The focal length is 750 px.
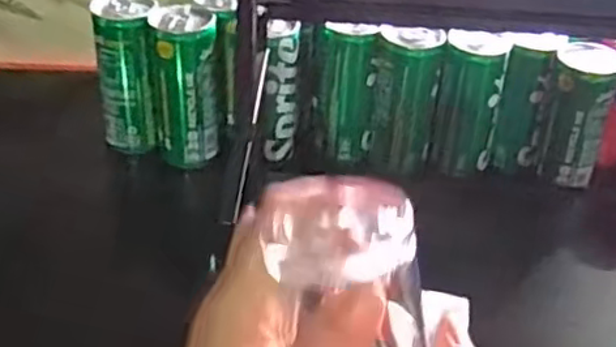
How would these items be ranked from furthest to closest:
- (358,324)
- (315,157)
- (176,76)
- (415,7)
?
1. (315,157)
2. (176,76)
3. (415,7)
4. (358,324)

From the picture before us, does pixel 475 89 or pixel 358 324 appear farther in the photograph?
pixel 475 89

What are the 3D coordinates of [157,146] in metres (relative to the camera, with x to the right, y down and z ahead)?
(-0.130, -0.025, 0.679)

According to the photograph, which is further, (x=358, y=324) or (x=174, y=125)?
(x=174, y=125)

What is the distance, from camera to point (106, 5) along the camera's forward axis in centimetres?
63.5

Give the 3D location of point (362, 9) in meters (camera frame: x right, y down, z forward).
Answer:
(0.042, -0.126, 0.569)

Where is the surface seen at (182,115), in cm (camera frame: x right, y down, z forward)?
(-10.4, -5.0, 64.7)

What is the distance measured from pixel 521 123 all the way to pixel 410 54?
0.125 m

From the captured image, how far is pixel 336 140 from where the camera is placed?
677mm

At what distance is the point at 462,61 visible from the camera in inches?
24.32

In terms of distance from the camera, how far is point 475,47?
61.1 centimetres

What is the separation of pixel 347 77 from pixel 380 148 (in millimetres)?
77

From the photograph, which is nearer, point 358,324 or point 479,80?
point 358,324

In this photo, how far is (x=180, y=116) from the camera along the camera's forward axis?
25.53 inches

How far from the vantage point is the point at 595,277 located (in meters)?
0.583

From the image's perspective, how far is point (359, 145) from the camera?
2.236 ft

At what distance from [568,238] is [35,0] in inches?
24.27

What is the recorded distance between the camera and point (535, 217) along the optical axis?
2.229 ft

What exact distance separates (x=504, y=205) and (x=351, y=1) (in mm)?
249

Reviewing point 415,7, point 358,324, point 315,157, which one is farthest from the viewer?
point 315,157

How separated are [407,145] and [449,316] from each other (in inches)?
12.84

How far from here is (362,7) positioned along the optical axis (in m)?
0.566

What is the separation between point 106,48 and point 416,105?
26.4cm
